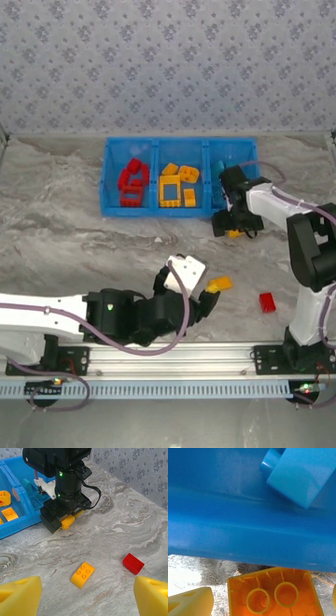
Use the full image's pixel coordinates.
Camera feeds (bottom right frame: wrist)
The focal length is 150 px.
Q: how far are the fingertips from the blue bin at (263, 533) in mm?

66 mm.

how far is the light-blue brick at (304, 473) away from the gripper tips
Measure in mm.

72 mm.

